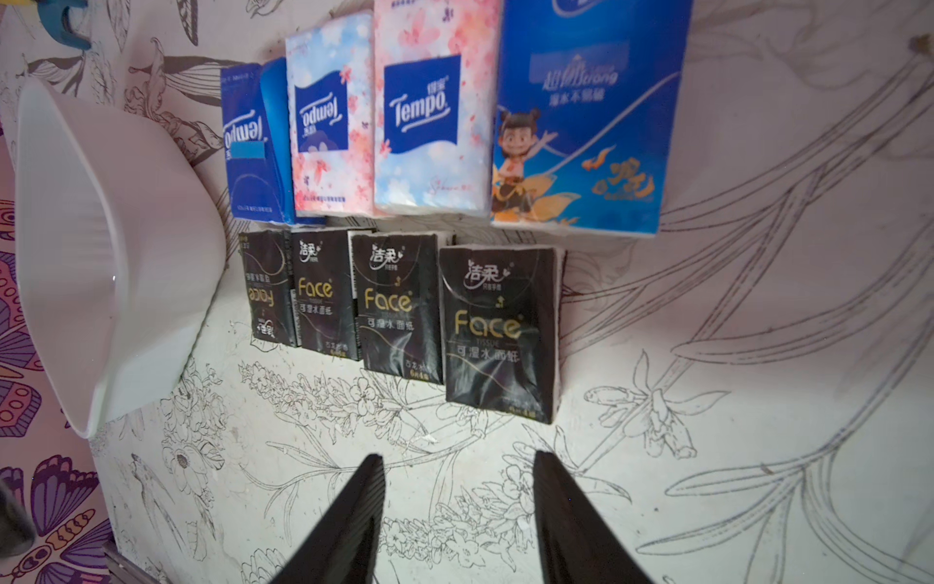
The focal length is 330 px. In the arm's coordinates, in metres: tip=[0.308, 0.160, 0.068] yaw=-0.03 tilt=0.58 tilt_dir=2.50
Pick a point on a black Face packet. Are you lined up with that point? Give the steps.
Black Face packet: pixel (501, 284)
Going straight down, the gripper lands at: (508, 411)
Gap right in the image ~ -0.003 m
Gap up in the image ~ 0.047 m
Image right, in the arm's axes = (cos(yaw), sin(yaw)) = (cos(-0.03), sin(-0.03)) = (1.000, -0.030)
Image up, in the arm's axes = (-sin(yaw), cos(yaw)) = (0.030, 1.000)
Move = gap right * image right + gap up * image up = -0.003 * (1.000, -0.030) + 0.047 * (0.030, 1.000) = (-0.002, 0.047) m
New position = tip + move = (0.308, 0.160) + (-0.002, 0.047) = (0.306, 0.207) m
Length of the move = sqrt((-0.002)**2 + 0.047**2) = 0.047 m
Lined up (within 0.02 m)? 0.047 >= 0.02, so no
